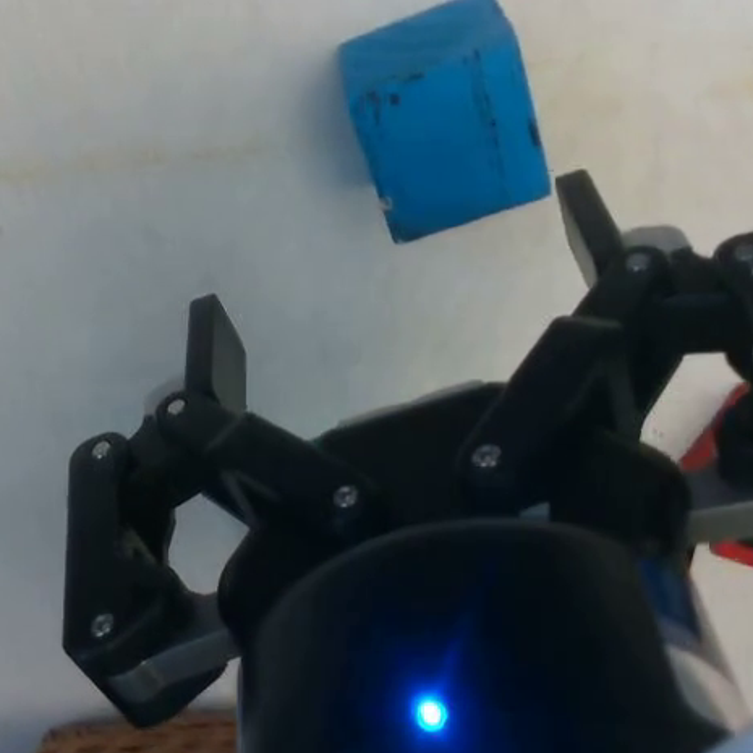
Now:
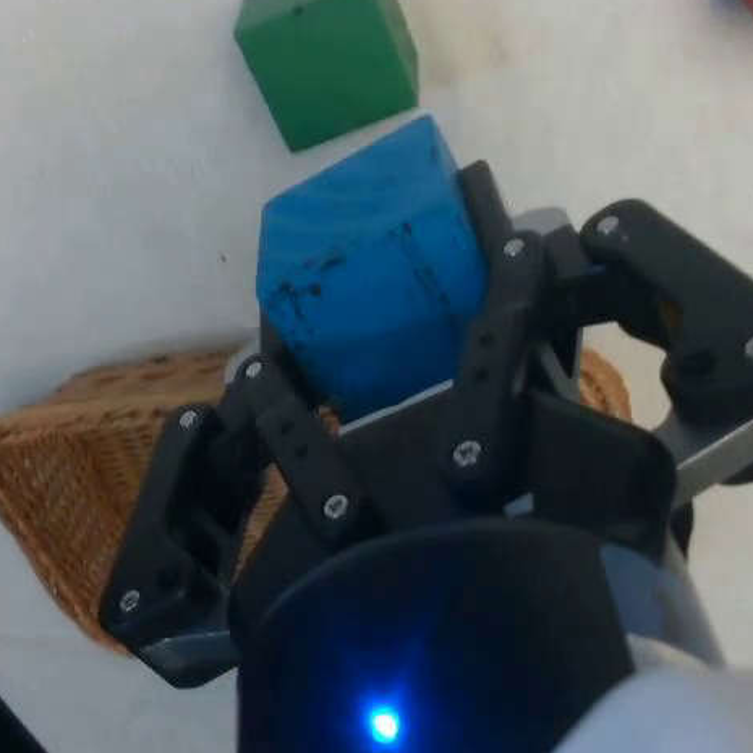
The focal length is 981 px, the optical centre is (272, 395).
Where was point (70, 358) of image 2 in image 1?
[49, 714]
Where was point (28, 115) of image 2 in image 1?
[42, 531]
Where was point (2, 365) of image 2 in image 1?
out of view
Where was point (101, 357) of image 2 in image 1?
[80, 714]
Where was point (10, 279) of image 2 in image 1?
[0, 651]
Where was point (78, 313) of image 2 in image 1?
[63, 679]
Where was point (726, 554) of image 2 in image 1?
out of view
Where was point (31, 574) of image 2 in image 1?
out of view
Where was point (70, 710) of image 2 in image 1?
out of view
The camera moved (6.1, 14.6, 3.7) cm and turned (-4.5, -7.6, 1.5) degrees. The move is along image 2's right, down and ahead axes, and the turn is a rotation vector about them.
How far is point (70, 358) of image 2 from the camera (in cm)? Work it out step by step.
In image 1: (49, 714)
Lens distortion: small
Corrected for the turn = (49, 714) rotated by (4.5, 7.6, -1.5) degrees = (193, 629)
Disparity in y = 629 - 358 = 271 px
Pixels from centre = 629 - 395 = 234 px
Depth = (focal length * move down - pixels from centre * move ahead) / disparity = (981 * 14.6 - 234 * 3.7) / 271 = (14322.6 - 865.8) / 271 = 13456.8 / 271 = 49.7 cm
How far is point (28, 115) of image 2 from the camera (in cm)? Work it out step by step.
In image 1: (42, 531)
Lens distortion: small
Corrected for the turn = (42, 531) rotated by (4.5, 7.6, -1.5) degrees = (180, 455)
Disparity in y = 455 - 115 = 340 px
Pixels from centre = 455 - 395 = 60 px
Depth = (focal length * move down - pixels from centre * move ahead) / disparity = (981 * 14.6 - 60 * 3.7) / 340 = (14322.6 - 222) / 340 = 14100.6 / 340 = 41.5 cm
